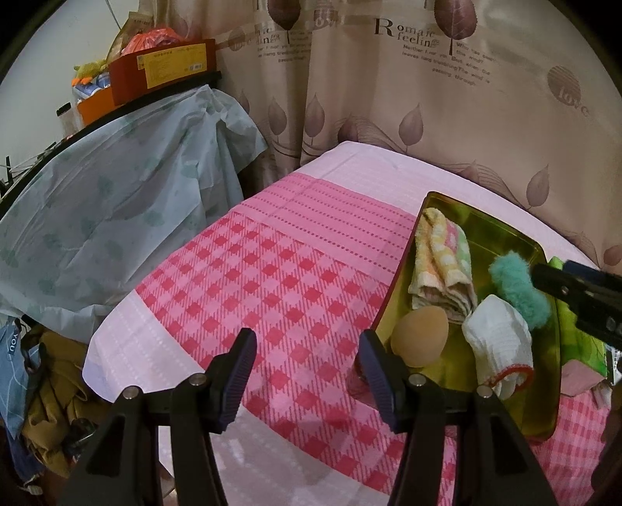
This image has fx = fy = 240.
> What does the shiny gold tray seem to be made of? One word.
Metal
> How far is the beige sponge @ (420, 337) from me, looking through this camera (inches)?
5.5 inches
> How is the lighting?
The lighting is soft and a bit dim, with darker areas toward the edges.
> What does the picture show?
Black robot grippers reach over a table with a pink checked cover, where a gold tray holds cloths, a beige egg-shaped item and a fluffy teal item, with a patterned curtain behind.
